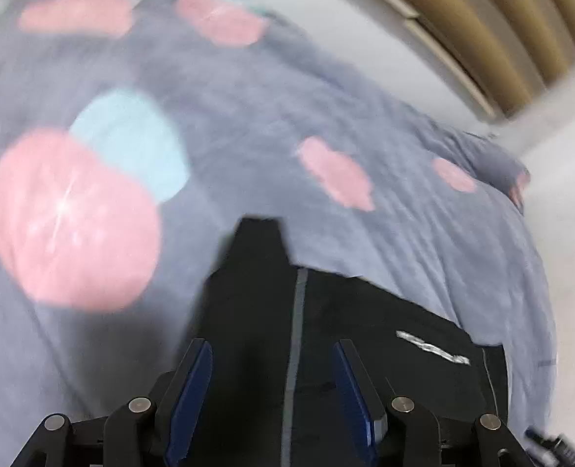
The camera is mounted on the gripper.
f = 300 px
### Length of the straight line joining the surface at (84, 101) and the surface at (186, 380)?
353 mm

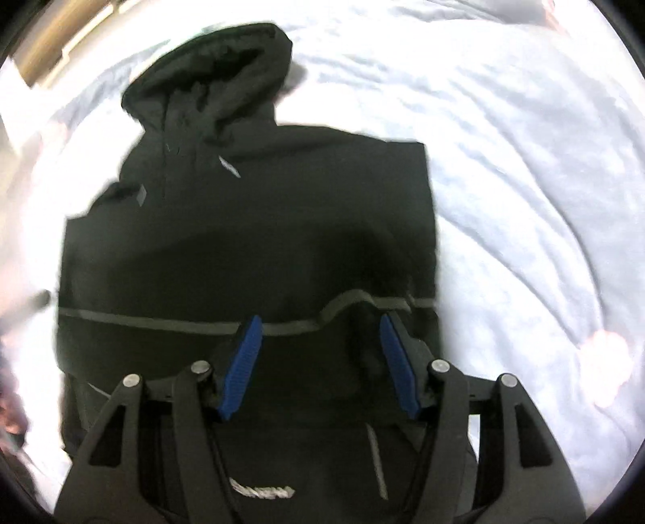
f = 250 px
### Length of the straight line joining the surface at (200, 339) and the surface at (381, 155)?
200 mm

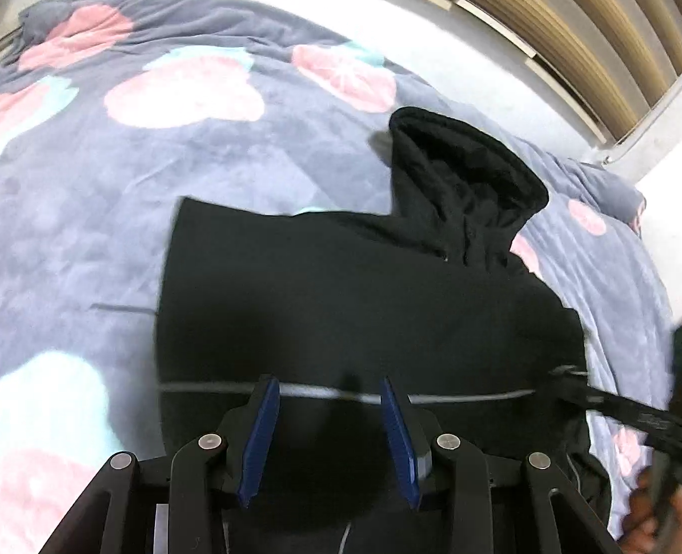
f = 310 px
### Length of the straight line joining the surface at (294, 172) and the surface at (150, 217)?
157 mm

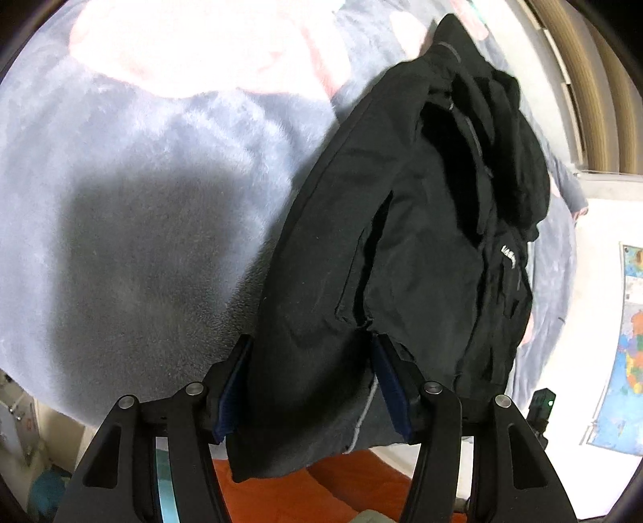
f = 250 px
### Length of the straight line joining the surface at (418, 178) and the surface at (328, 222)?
98 mm

